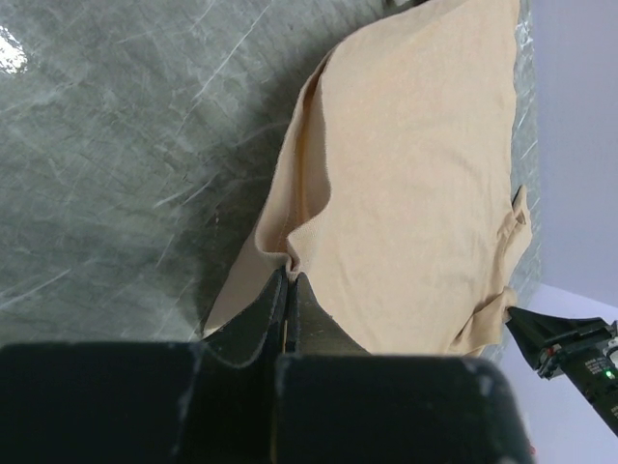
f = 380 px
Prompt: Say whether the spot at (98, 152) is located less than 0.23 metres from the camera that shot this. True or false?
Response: true

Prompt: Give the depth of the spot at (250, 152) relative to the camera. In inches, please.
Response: 8.9 inches

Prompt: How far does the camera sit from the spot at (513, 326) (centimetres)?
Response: 58.4 centimetres

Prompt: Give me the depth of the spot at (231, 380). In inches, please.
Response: 1.7 inches

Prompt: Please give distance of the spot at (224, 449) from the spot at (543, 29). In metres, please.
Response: 0.578 metres

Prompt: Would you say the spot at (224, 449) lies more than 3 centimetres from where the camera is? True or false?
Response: true

